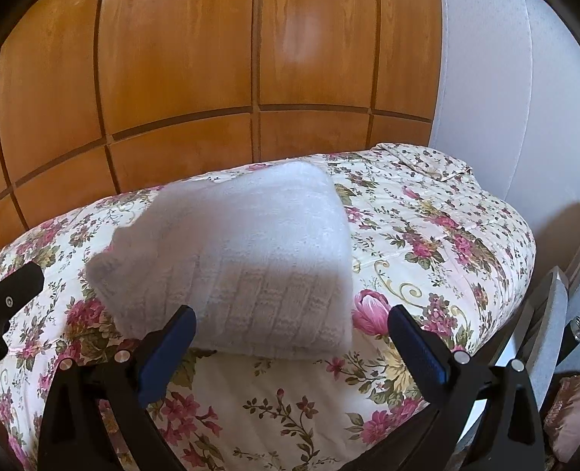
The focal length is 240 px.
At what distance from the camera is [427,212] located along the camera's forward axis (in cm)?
43.7

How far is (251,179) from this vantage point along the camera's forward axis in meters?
0.28

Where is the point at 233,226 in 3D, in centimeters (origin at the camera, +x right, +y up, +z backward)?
(-5.0, 0.8, -20.3)

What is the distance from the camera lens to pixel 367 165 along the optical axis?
581mm

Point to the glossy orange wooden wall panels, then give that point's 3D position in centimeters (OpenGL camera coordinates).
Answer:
(302, 48), at (3.3, 50.1, -48.0)

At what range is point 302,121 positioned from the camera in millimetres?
618

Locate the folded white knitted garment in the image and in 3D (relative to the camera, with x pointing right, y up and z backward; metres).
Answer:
(253, 262), at (-0.028, -0.021, -0.179)

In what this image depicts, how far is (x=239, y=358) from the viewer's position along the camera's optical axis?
0.19 m

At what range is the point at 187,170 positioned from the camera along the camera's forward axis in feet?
1.84

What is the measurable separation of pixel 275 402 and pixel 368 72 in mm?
836

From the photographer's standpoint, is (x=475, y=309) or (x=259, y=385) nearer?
(x=259, y=385)

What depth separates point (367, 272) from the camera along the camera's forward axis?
0.28 meters

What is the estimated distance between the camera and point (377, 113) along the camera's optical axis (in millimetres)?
698

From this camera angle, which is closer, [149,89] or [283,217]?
[283,217]

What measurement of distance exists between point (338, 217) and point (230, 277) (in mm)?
135

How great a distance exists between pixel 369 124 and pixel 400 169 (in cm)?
22.4

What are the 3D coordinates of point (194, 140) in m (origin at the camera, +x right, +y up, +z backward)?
(-0.241, 0.242, -0.524)

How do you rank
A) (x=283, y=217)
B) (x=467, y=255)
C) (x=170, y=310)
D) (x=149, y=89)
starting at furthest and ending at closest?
(x=149, y=89)
(x=467, y=255)
(x=283, y=217)
(x=170, y=310)

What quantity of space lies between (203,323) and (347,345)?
0.11 meters
